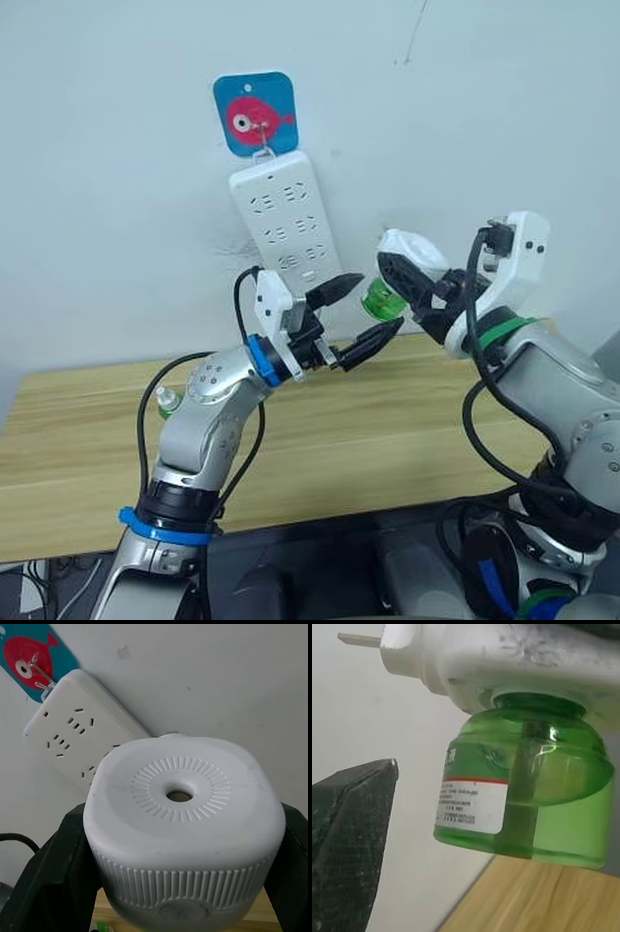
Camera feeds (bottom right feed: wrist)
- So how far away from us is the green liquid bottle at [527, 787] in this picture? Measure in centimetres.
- 9 centimeters
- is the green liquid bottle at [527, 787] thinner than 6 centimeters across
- Yes
